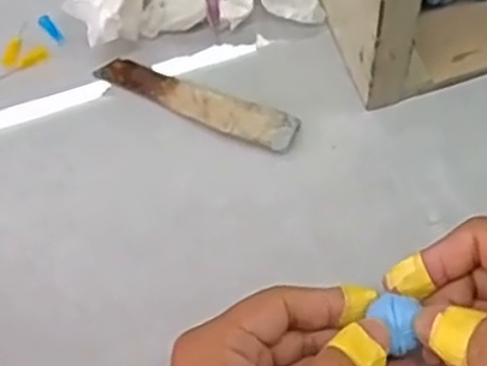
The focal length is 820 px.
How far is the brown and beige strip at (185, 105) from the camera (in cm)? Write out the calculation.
Edge pixels: (94, 71), (294, 139)
Real size ≈ 11.8 cm
Size in the image = √((294 − 94)² + (139 − 71)²) = 211 px
Distance = focal length × real size / size in the image = 820 × 11.8 / 211 = 45.9 cm
